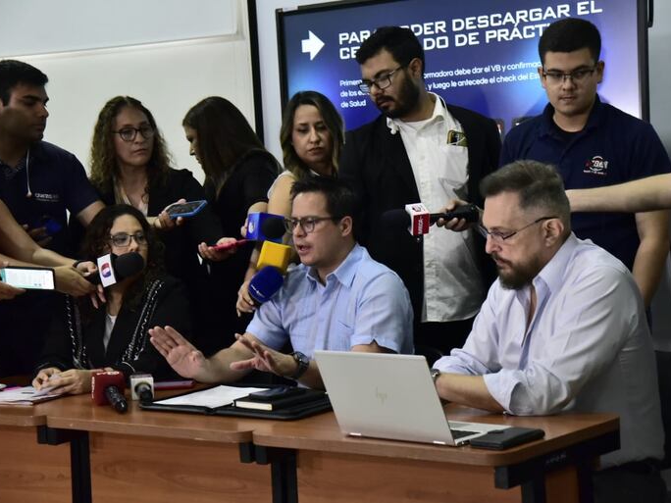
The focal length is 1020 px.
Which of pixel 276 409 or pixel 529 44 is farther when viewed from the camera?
pixel 529 44

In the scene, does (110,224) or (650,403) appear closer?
(650,403)

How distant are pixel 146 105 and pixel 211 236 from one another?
1922 mm

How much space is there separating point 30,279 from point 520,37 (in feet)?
7.98

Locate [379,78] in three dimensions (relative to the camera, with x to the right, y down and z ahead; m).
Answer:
(0.16, -0.62, 3.66)

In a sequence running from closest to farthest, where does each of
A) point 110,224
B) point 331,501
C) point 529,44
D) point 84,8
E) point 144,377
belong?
point 331,501 → point 144,377 → point 110,224 → point 529,44 → point 84,8

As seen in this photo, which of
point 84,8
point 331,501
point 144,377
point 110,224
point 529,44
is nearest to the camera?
point 331,501

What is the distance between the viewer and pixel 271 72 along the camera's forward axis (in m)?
5.18

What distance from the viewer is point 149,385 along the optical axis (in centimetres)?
303

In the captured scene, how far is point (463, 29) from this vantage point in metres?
4.65

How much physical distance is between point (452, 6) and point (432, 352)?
1.96 meters

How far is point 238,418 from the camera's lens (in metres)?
2.71

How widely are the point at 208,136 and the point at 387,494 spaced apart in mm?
2145

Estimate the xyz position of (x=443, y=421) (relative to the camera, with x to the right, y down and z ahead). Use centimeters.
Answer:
(23, 36, 218)

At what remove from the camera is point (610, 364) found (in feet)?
8.42

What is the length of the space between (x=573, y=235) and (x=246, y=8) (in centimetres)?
298

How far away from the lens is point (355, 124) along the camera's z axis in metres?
4.89

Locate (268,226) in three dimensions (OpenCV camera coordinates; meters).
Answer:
(-0.22, -0.08, 3.39)

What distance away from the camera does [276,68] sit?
5171 millimetres

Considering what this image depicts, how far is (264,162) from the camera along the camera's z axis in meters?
4.12

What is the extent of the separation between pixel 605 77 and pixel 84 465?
267cm

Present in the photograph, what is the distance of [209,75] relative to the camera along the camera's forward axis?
540cm

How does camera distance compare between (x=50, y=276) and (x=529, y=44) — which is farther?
(x=529, y=44)
